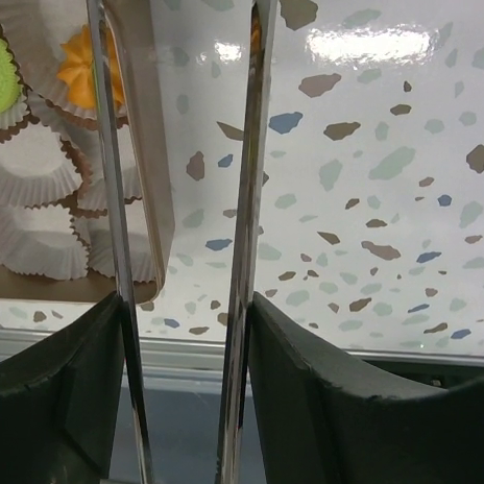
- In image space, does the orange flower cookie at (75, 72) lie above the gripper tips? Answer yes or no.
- Yes
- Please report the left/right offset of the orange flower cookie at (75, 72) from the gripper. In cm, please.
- 5.5 cm to the left
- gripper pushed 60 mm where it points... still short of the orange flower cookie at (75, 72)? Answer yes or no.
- Yes
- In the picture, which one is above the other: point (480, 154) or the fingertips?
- Point (480, 154)
